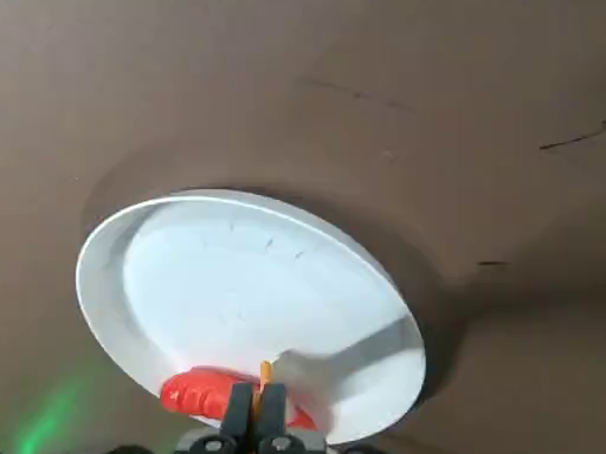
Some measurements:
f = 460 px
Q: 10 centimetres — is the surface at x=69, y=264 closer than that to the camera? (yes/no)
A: No
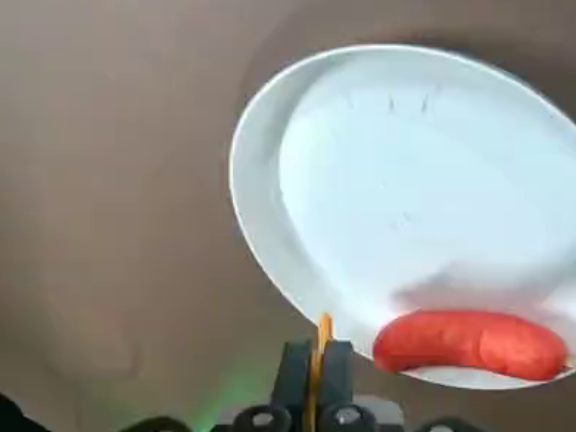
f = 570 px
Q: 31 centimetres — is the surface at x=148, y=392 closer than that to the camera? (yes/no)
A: No
